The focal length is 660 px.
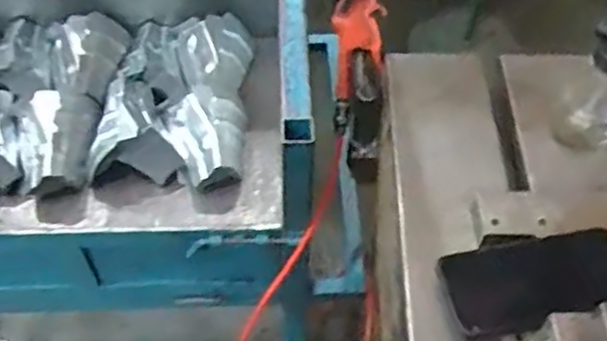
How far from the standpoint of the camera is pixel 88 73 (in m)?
1.28

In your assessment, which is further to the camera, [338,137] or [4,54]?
[4,54]

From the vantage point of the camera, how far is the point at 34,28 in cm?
135.8

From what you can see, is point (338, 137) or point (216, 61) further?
point (216, 61)

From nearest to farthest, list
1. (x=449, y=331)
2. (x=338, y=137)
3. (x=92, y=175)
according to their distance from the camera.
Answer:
(x=449, y=331), (x=338, y=137), (x=92, y=175)

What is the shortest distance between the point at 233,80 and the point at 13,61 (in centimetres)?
43.5

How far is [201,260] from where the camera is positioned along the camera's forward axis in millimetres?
996

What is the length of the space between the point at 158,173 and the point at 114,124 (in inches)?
4.57

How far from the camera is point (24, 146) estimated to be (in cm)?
119.8

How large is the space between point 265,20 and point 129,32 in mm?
289

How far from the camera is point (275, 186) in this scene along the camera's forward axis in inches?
48.97

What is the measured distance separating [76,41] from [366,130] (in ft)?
2.34

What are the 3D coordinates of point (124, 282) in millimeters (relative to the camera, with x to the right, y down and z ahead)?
(-276, 173, 1026)

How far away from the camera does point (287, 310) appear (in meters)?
1.11

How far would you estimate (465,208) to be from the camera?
0.68 meters

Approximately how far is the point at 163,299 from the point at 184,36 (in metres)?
0.58

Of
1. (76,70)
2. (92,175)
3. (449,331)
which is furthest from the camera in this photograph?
(76,70)

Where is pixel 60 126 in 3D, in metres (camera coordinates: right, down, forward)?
(-0.448, -0.081, 1.215)

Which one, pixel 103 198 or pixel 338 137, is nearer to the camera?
pixel 338 137

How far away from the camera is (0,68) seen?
50.23 inches

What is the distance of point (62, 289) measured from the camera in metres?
1.03

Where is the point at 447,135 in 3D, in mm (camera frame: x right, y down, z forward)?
(156, -38, 720)

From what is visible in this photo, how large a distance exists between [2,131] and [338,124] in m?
0.68
